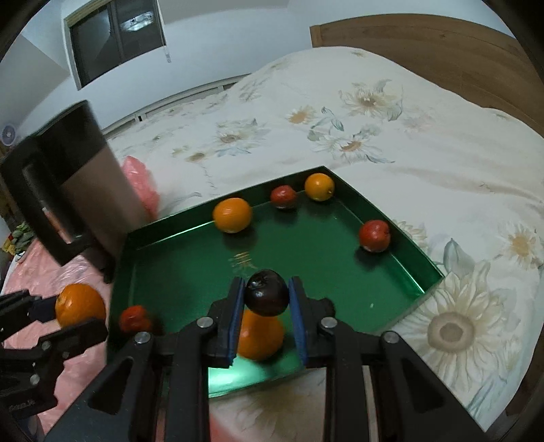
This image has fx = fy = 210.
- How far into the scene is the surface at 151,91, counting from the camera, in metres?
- 1.356 m.
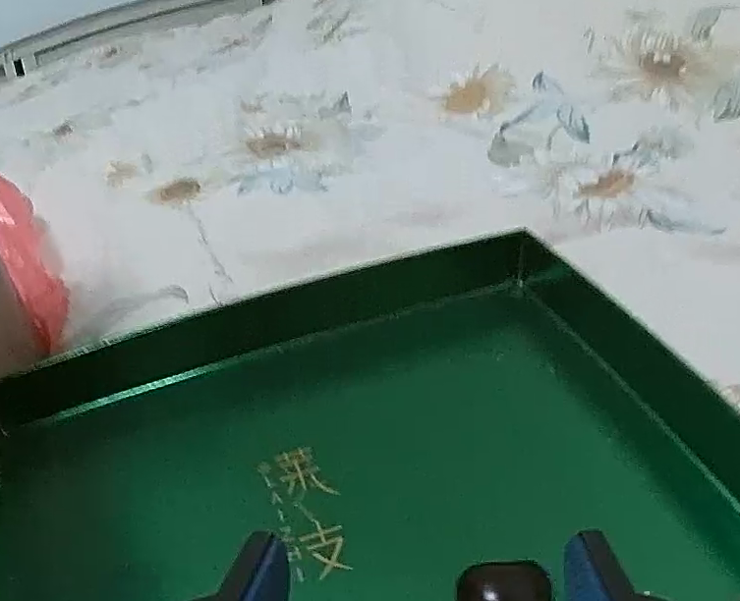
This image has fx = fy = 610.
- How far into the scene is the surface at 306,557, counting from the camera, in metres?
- 0.195 m.
